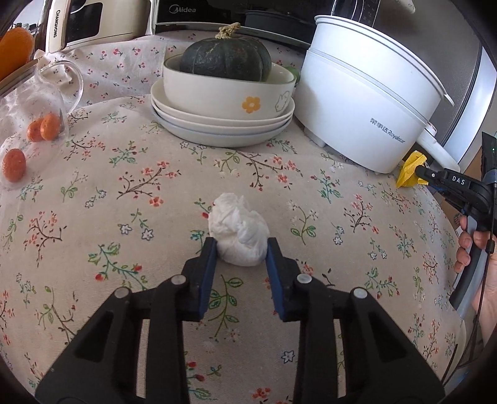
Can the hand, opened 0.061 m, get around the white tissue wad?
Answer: yep
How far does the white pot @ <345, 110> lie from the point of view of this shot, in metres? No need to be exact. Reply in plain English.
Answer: Somewhere near 0.18 m.
